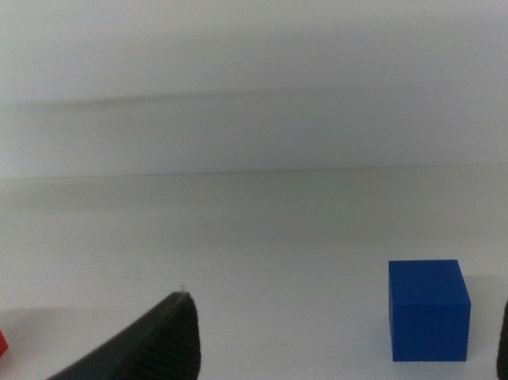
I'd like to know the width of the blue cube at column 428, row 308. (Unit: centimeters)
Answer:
5.1 cm.
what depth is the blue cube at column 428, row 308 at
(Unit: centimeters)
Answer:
32.0 cm.
